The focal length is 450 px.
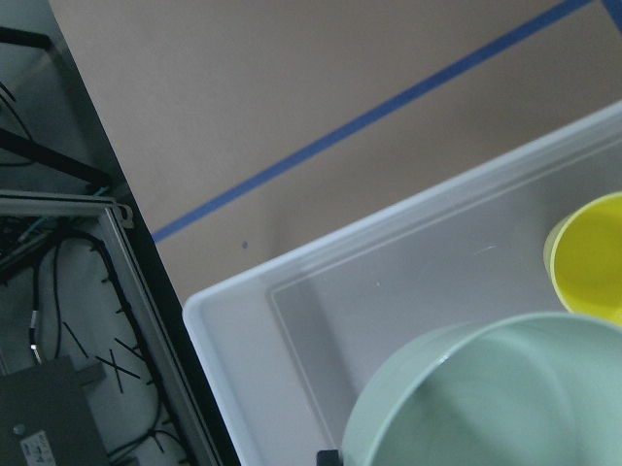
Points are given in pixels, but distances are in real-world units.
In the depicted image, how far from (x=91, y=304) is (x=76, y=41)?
1043 mm

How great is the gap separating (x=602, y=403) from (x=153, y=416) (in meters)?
1.286

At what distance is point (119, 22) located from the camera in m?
0.415

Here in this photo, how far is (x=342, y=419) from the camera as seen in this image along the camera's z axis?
0.361 m

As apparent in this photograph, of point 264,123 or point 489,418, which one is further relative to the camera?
point 264,123

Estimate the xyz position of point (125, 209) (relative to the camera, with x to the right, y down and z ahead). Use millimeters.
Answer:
(-565, -81, 1376)

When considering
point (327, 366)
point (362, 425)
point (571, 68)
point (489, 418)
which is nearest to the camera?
point (362, 425)

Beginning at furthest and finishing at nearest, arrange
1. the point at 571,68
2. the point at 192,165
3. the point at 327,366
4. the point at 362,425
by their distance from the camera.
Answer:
the point at 192,165 > the point at 327,366 > the point at 571,68 > the point at 362,425

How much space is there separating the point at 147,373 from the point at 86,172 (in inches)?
24.18

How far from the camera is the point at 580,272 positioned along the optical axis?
30.7cm

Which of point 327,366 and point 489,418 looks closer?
point 489,418

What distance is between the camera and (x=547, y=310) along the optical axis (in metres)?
0.316

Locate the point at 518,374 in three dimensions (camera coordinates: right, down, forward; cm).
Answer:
(9.1, 6.1, 19.9)

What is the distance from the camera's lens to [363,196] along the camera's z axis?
35.2 cm

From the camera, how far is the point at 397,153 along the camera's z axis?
344mm

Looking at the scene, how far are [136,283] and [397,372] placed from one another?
121.1 cm

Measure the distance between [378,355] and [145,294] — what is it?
1.066m

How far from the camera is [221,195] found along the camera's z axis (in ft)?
1.275

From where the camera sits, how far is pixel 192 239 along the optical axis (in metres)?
0.398

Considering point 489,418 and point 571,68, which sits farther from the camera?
point 571,68

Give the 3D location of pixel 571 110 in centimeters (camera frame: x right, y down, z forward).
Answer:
(17.8, -8.6, 30.8)

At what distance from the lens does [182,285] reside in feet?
1.320
